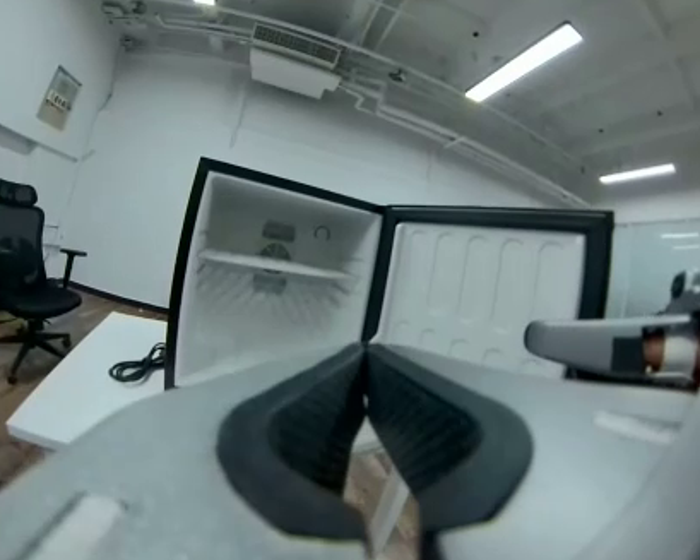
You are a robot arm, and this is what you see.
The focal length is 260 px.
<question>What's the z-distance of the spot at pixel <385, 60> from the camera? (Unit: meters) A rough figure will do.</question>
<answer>1.86</answer>
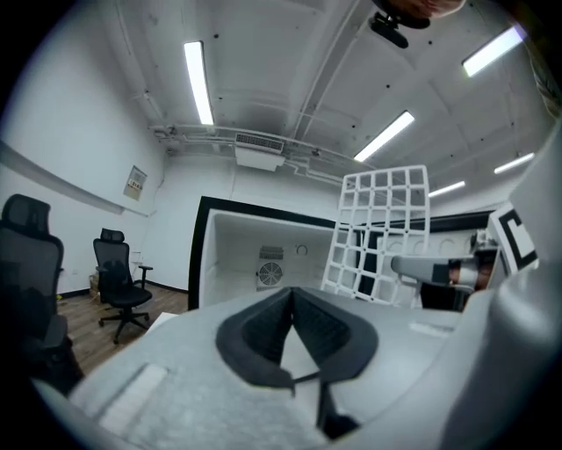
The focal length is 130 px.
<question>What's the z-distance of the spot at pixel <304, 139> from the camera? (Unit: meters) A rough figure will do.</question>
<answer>2.64</answer>
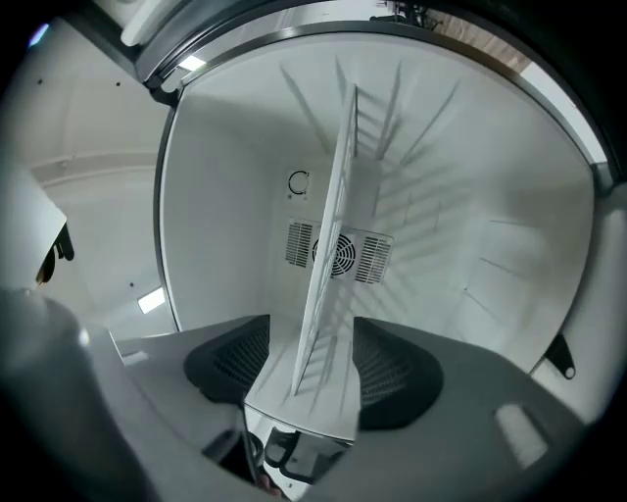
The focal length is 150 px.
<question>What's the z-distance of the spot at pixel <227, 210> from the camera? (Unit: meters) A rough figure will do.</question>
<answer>0.19</answer>
